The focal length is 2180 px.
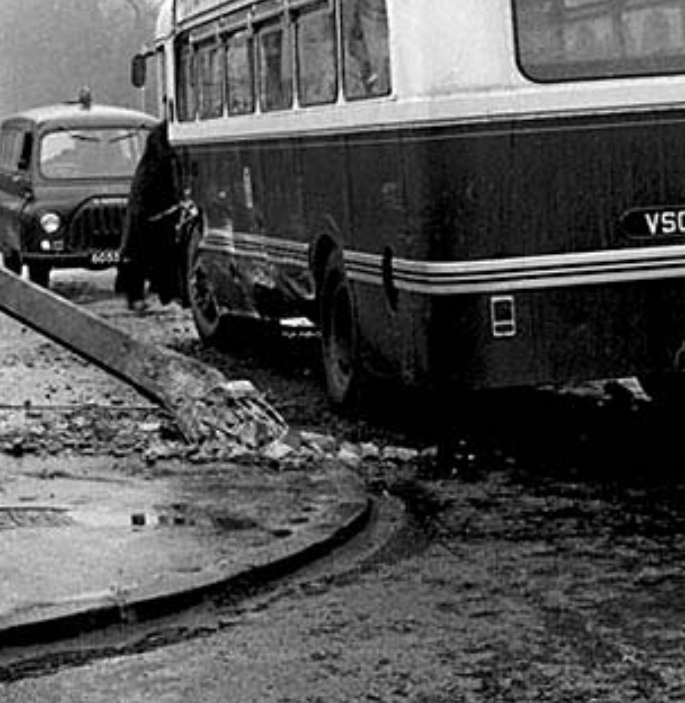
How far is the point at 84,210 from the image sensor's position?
25017mm

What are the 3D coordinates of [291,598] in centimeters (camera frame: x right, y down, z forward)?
(-18, 86, 761)

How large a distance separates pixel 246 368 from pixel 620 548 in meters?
7.64

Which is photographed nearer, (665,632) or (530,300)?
(665,632)

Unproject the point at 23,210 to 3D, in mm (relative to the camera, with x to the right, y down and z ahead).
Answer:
(-3722, -1643, 25280)

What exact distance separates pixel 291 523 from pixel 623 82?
308 cm

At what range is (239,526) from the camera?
8.66 metres

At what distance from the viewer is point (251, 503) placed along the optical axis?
9.20 meters

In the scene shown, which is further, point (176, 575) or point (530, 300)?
point (530, 300)

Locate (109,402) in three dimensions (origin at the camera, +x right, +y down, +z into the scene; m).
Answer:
(-1.38, 0.30, 12.87)

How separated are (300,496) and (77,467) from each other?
150 cm

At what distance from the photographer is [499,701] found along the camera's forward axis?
606 cm

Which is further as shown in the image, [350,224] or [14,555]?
[350,224]

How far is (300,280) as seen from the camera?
44.1 ft

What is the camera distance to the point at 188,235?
1787cm

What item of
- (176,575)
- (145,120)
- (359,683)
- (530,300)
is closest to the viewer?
(359,683)

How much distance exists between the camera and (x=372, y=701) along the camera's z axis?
609 centimetres

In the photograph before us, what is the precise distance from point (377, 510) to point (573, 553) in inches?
52.1

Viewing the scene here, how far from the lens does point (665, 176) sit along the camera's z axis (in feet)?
34.4

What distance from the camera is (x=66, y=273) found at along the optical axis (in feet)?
91.1

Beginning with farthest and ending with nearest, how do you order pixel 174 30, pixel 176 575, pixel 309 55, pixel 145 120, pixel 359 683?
pixel 145 120 → pixel 174 30 → pixel 309 55 → pixel 176 575 → pixel 359 683

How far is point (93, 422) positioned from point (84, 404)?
85 centimetres

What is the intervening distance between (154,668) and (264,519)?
2.22 m
